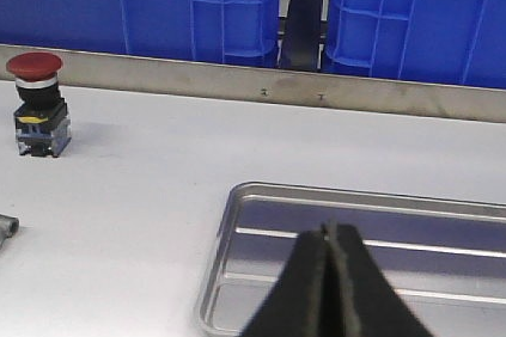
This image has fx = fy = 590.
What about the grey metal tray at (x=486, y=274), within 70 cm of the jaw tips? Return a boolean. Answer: true
